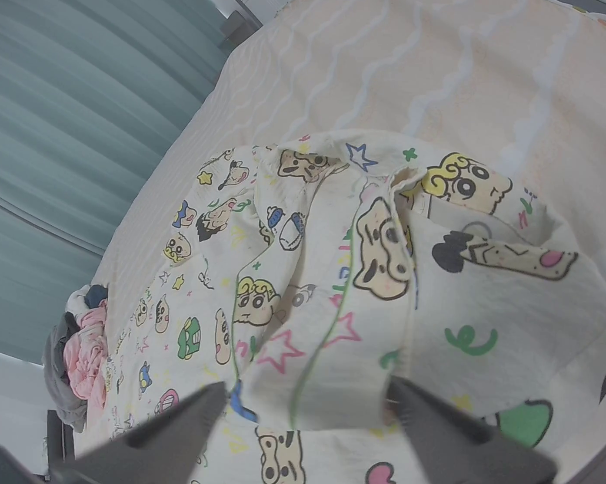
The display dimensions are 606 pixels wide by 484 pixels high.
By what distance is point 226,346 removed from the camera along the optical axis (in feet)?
0.575

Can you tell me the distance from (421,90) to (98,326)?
0.831 metres

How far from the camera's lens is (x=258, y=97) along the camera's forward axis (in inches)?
15.38

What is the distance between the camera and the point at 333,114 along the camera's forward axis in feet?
0.750

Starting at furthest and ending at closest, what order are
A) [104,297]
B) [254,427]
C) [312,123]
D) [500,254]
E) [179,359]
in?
[104,297]
[312,123]
[179,359]
[254,427]
[500,254]

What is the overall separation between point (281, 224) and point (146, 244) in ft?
1.485

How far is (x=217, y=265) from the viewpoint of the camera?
201 mm

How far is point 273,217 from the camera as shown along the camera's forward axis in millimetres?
192

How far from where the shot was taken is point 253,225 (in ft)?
0.701

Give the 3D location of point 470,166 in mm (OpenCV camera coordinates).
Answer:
(87, -42, 100)

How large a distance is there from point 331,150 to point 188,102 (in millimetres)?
1523

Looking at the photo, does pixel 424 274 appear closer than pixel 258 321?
Yes

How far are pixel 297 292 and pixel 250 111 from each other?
1.225ft

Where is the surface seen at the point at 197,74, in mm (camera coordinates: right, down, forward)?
(-663, -1096, 1197)

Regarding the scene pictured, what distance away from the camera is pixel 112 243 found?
995 millimetres

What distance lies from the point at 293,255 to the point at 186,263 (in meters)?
0.187

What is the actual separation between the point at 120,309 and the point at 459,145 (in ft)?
2.147

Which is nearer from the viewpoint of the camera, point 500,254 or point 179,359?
point 500,254

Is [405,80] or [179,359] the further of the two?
[179,359]

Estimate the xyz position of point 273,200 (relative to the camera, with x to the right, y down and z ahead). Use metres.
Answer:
(-0.025, -0.036, 0.195)

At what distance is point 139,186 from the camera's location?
1.263 m

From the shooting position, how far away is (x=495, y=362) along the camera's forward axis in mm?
67

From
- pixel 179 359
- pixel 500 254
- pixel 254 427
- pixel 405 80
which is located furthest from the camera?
pixel 179 359
